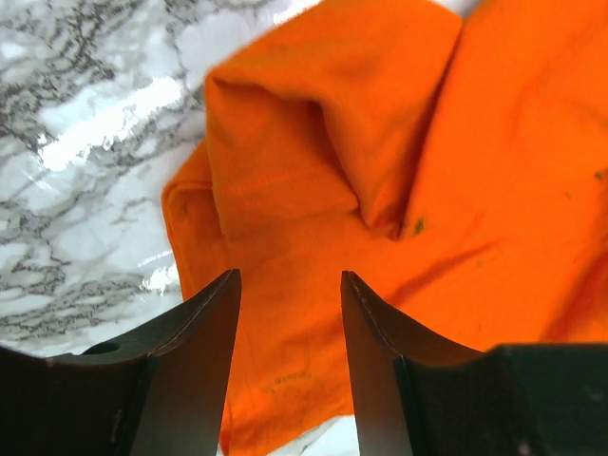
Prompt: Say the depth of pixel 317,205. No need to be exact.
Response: 6 inches

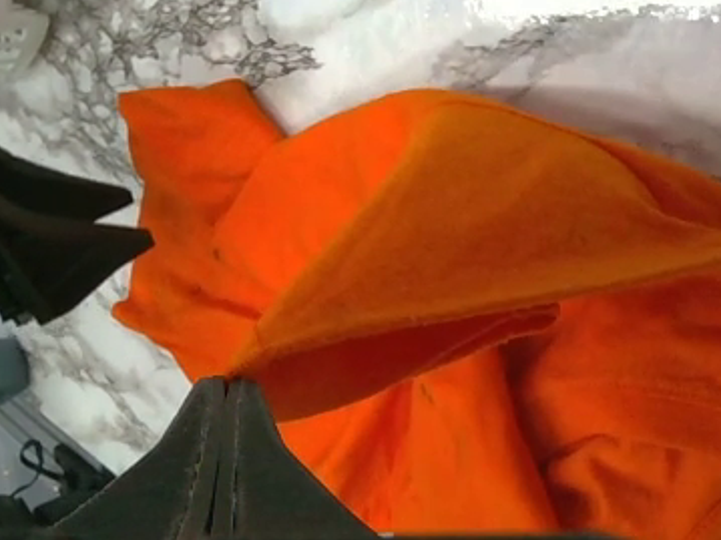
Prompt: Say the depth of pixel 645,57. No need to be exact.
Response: 12 inches

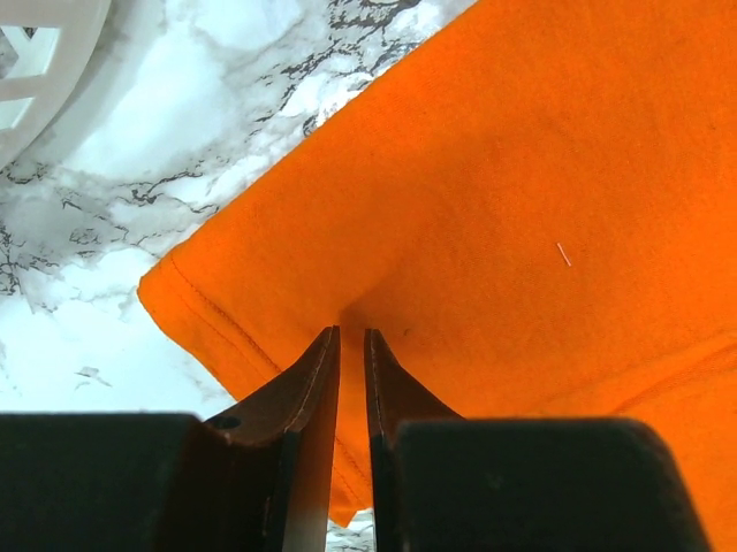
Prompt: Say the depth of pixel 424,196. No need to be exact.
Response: 5 inches

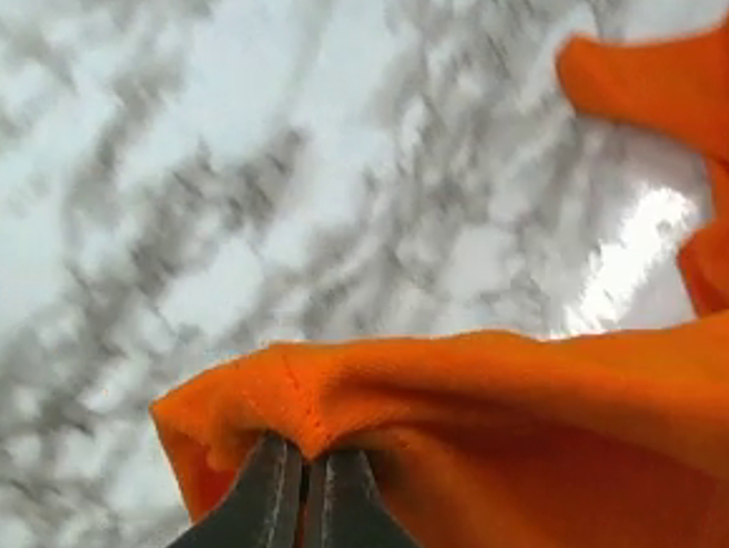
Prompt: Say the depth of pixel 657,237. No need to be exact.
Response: 19 inches

